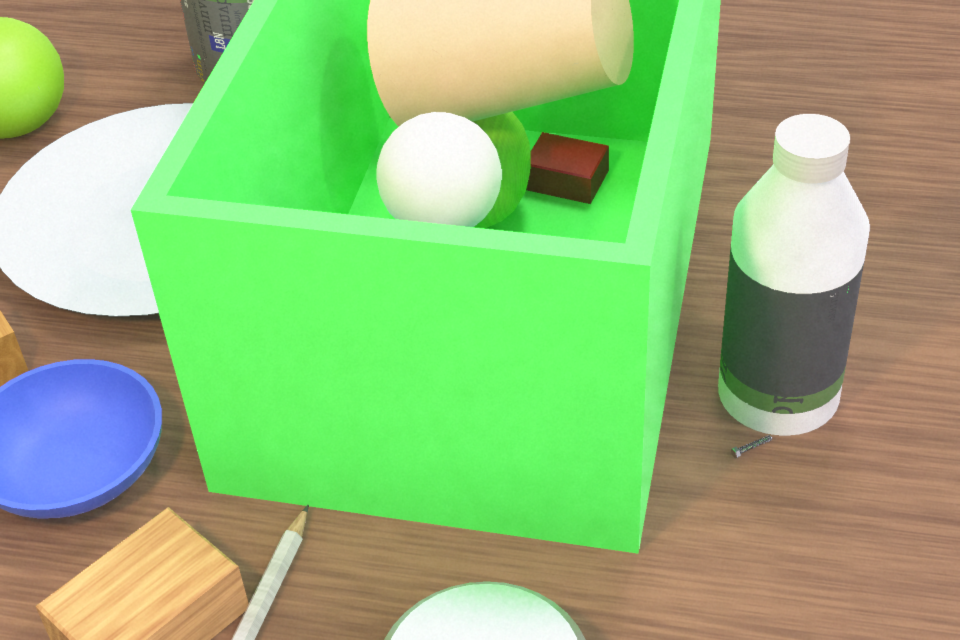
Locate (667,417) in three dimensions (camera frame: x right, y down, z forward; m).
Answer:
(0.089, 0.046, 0.705)

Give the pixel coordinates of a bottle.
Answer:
(793, 283)

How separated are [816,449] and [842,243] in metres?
0.114

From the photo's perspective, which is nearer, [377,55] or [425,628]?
[425,628]

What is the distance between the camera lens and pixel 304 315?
23.15 inches

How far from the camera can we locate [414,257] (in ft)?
1.813

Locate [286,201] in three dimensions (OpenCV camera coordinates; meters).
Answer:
(-0.093, -0.057, 0.715)

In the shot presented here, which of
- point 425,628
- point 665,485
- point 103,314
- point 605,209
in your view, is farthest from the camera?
point 605,209

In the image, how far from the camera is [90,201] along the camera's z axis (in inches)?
32.99

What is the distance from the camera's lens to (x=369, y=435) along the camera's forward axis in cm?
63.2

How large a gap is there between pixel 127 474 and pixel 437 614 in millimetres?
165

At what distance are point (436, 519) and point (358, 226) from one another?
0.549ft

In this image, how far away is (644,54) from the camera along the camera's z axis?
2.668 ft

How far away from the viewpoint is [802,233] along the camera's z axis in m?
0.615

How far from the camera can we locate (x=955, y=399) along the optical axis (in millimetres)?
704

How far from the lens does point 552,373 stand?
58.0cm

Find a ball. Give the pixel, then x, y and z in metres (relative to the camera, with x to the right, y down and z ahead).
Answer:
(439,171), at (-0.018, -0.065, 0.647)

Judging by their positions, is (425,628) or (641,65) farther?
(641,65)

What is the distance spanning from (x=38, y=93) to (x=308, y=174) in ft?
0.705
